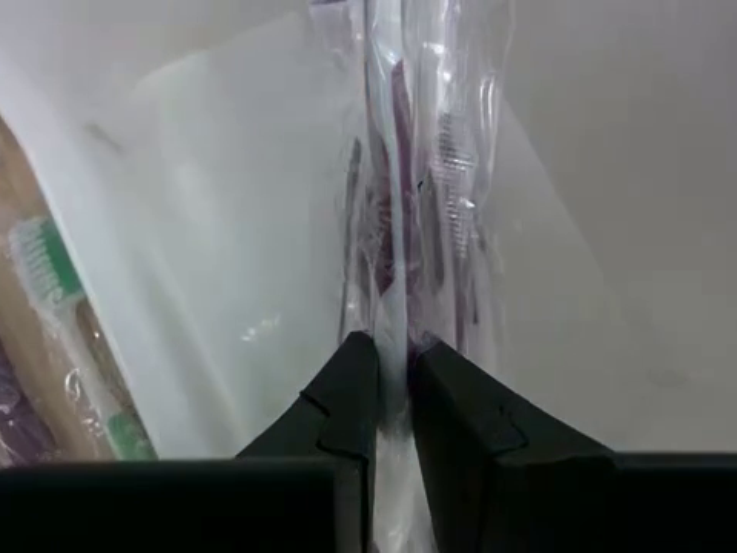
If I'm looking through this camera, how far away is pixel (579, 284)? Use a full sentence.
Answer:
The distance between the camera and pixel (579, 284) comes out to 16.1 centimetres.
Is pixel (564, 212) at less than 30 centimetres from the camera?
Answer:
Yep
Depth to pixel (660, 401), please. Tell me briefly.
Answer:
The camera is separated from pixel (660, 401) by 15.7 centimetres.
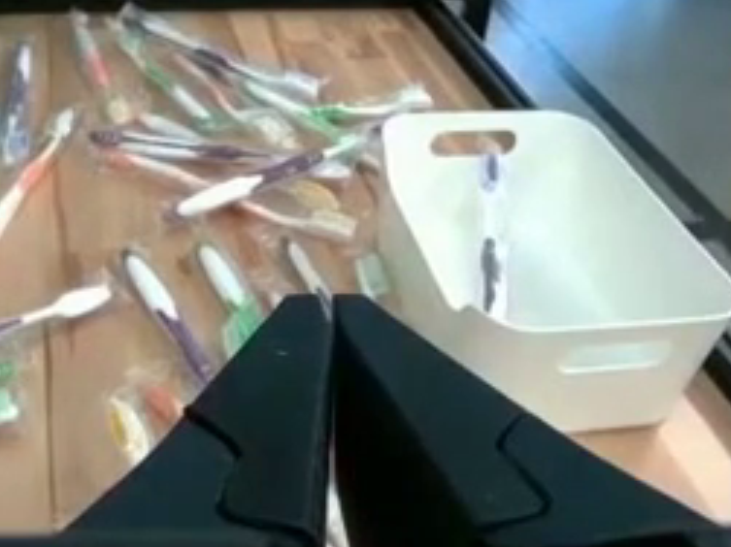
If I'm looking through this camera, how far away is pixel (656, 91)? Use a full sentence.
Answer:
The distance between the camera and pixel (656, 91) comes out to 271.6 centimetres.
Is pixel (490, 490) at less than 4 centimetres from the camera?
Answer:
Nope
Depth to pixel (249, 464), please. Tell me briefly.
Answer:
The camera is separated from pixel (249, 464) by 6.8 centimetres.
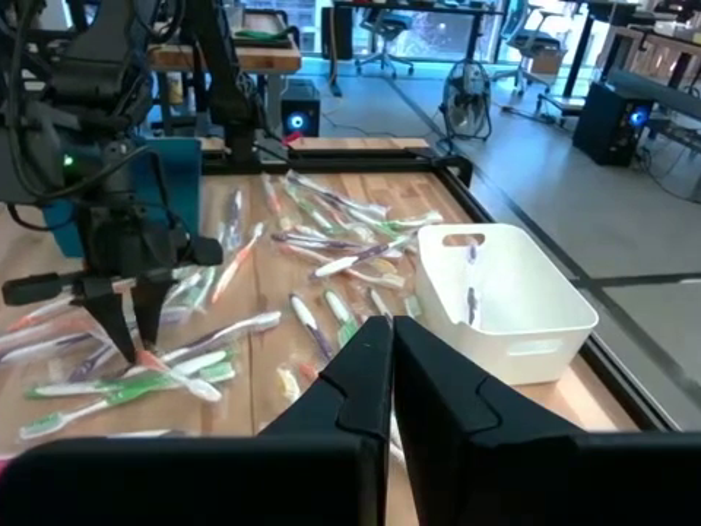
If I'm looking through this camera, how far away is pixel (441, 181)? Use a full sentence.
Answer:
The distance between the camera and pixel (441, 181) comes out to 87.8 centimetres.
Is pixel (598, 196) at less than 210 centimetres from the camera?
Answer:
Nope
Depth to pixel (615, 317), please. Tell me briefly.
Answer:
The camera is separated from pixel (615, 317) by 190.3 centimetres.
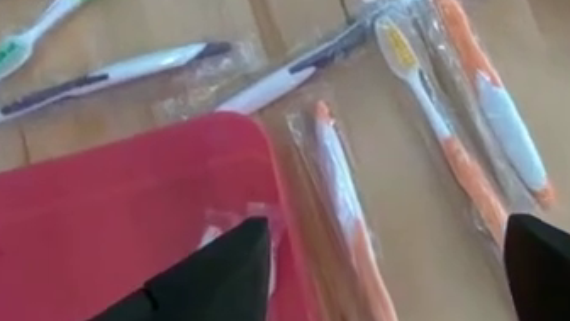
If I'm looking through this camera, how far away is pixel (487, 257)? Use a full sentence.
Answer:
The distance between the camera and pixel (487, 257) comes out to 24.9 centimetres.
Is pixel (68, 157) at less than 40 centimetres from the camera?
Answer:
Yep
Depth to pixel (404, 150), please. Tell me briefly.
Answer:
The camera is separated from pixel (404, 150) by 26.0 centimetres.
